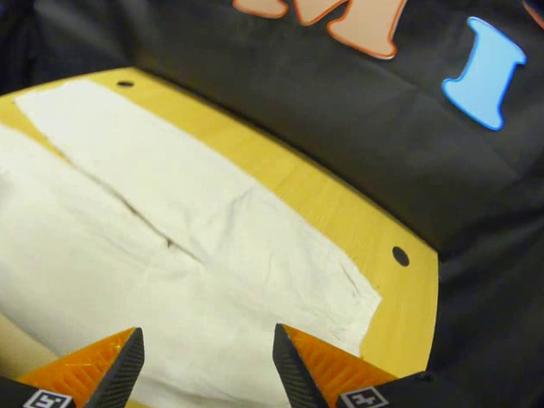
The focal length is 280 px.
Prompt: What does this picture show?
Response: A gripper with orange and black fingers is held over a yellowish table with pale cloth spread across it, in front of a dark backdrop.

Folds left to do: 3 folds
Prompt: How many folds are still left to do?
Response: There are 3 folds left to do.

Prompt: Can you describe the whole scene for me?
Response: A pale, slightly wrinkled cloth lies across a yellowish wood-toned table with dark round spots near its edge. Behind it hangs a black backdrop with orange and blue letter shapes along the top. Two orange and black gripper fingers reach in from the bottom.

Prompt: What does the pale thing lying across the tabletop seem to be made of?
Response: Fabric

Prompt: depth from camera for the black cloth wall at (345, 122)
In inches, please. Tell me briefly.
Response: 23.7 inches.

